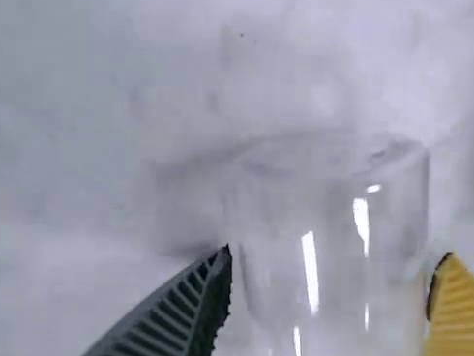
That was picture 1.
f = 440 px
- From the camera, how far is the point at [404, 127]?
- 11.8 centimeters.
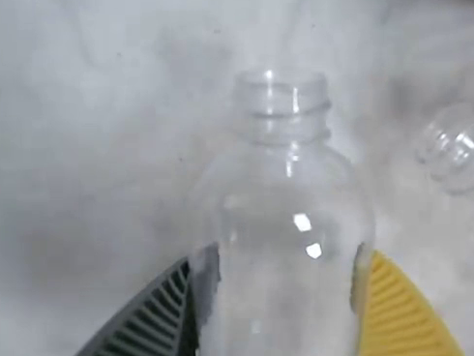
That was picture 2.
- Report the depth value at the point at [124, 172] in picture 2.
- 13.0 centimeters.
